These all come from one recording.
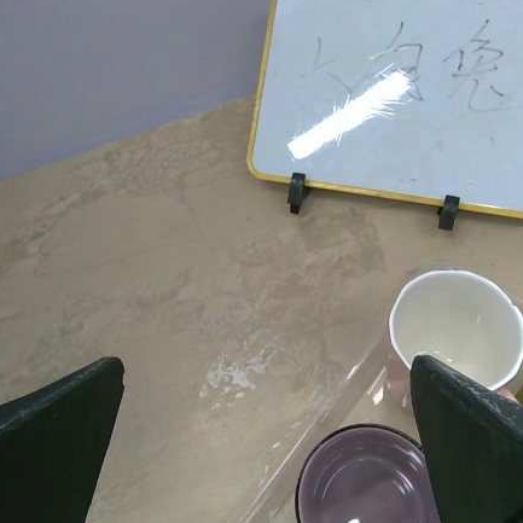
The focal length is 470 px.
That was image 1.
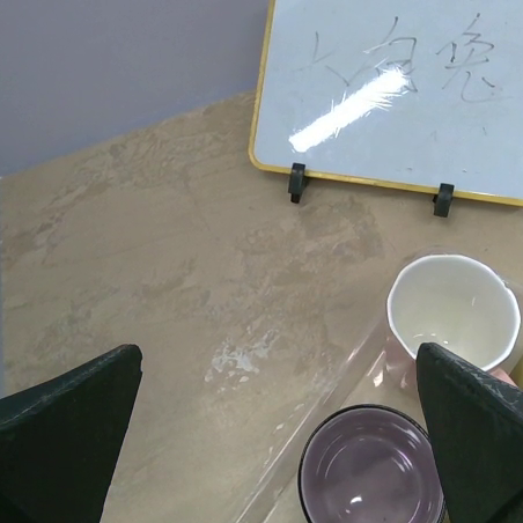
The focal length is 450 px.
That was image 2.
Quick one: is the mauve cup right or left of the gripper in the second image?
Right.

